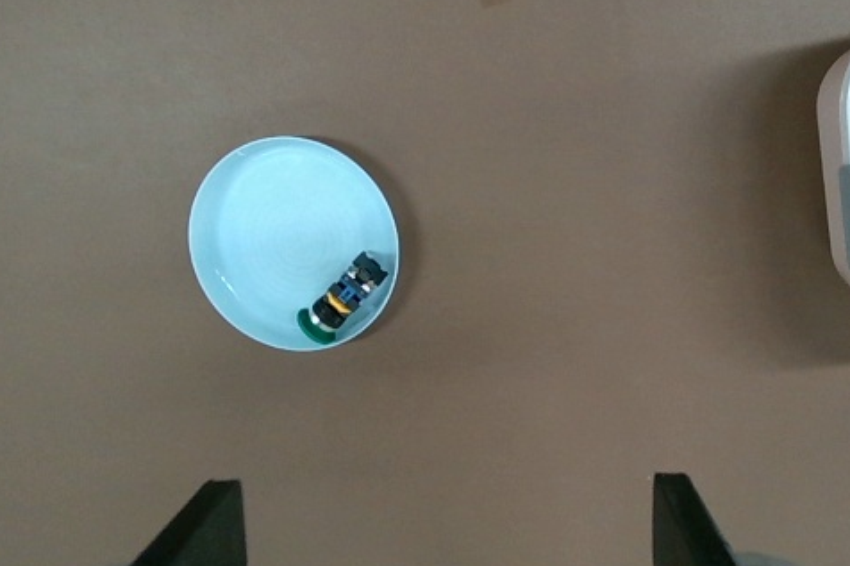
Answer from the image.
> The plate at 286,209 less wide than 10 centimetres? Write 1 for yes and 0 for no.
0
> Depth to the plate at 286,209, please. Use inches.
~23.3 inches
